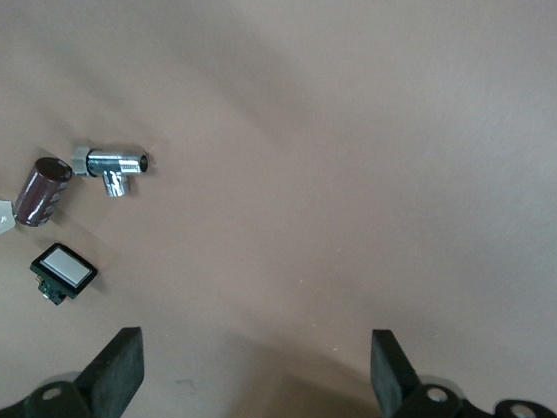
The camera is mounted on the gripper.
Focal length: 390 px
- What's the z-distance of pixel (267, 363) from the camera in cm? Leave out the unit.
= 40.9
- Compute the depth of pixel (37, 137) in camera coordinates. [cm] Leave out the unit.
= 33.7
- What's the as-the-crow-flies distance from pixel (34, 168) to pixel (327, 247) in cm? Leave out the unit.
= 25.7
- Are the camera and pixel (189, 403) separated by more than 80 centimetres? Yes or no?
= no
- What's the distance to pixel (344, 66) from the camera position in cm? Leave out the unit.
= 27.1
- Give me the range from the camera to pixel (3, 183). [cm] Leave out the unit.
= 36.4
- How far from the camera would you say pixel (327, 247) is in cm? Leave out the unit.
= 33.7
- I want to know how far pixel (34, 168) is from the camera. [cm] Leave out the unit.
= 32.4
